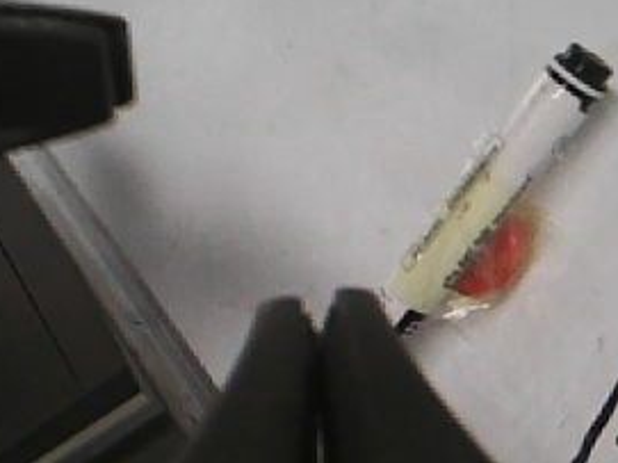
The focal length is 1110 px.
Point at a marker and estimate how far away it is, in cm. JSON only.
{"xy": [477, 242], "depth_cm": 28.6}
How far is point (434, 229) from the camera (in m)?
0.294
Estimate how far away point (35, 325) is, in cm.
126.0
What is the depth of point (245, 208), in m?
0.388
